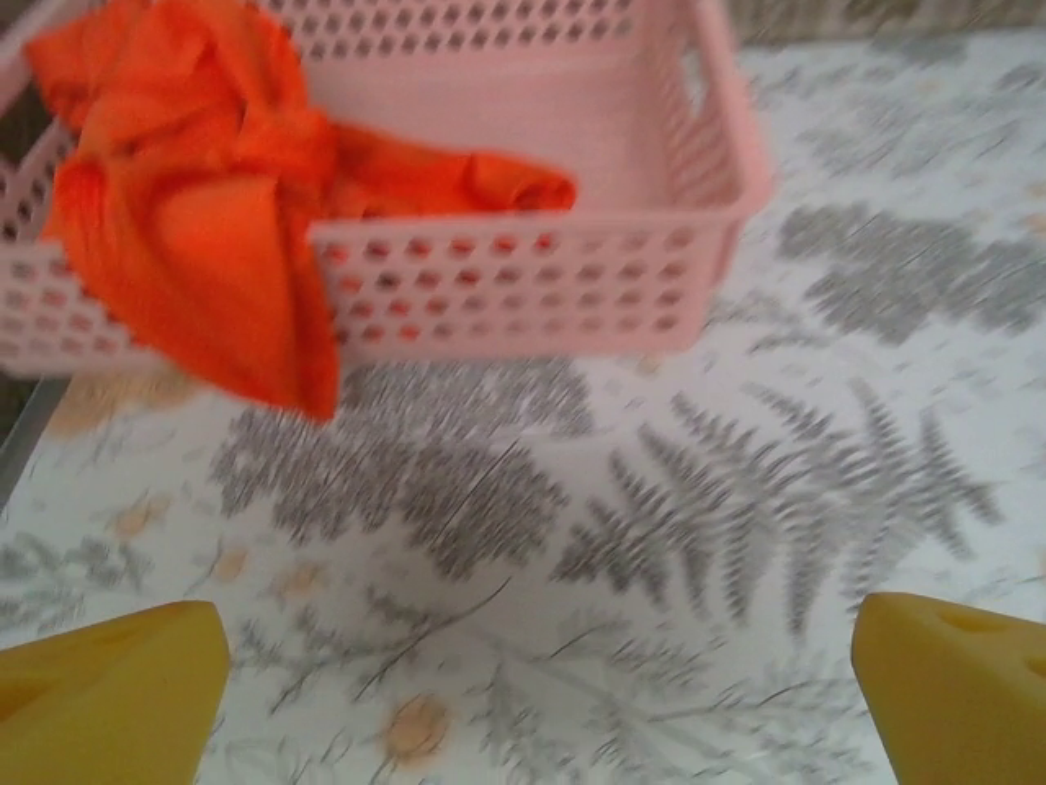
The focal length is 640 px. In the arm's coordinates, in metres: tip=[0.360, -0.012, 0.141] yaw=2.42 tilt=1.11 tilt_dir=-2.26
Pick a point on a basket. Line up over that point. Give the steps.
Basket: pixel (579, 85)
Spot straight below the gripper: (567, 755)
Offset right in the picture ≈ 0.023 m
Offset up in the picture ≈ 0.353 m
Picture right, in the arm's axes = (cos(yaw), sin(yaw)) = (cos(2.42), sin(2.42)) = (-0.751, 0.661)
Picture up, in the arm's axes = (-sin(yaw), cos(yaw)) = (-0.661, -0.751)
Move = offset right × picture right + offset up × picture up = 0.023 × (-0.751, 0.661) + 0.353 × (-0.661, -0.751) = (-0.251, -0.250) m
Target = tip + move = (0.360, -0.012) + (-0.251, -0.250) = (0.109, -0.262) m
Length of the move = √((-0.251)² + (-0.250)²) = 0.354 m
Lined up before moving (within 0.02 m)? 0.354 ≥ 0.02, so no
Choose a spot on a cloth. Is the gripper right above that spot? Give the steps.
Cloth: pixel (198, 179)
Spot straight below the gripper: (567, 755)
Offset right in the picture ≈ -0.117 m
Offset up in the picture ≈ 0.160 m
Picture right, in the arm's axes = (cos(yaw), sin(yaw)) = (cos(2.42), sin(2.42)) = (-0.751, 0.661)
Picture up, in the arm's axes = (-sin(yaw), cos(yaw)) = (-0.661, -0.751)
Move = offset right × picture right + offset up × picture up = -0.117 × (-0.751, 0.661) + 0.160 × (-0.661, -0.751) = (-0.018, -0.197) m
Target = tip + move = (0.360, -0.012) + (-0.018, -0.197) = (0.342, -0.209) m
Length of the move = √((-0.018)² + (-0.197)²) = 0.198 m
Lined up (within 0.02 m)? 0.198 ≥ 0.02, so no
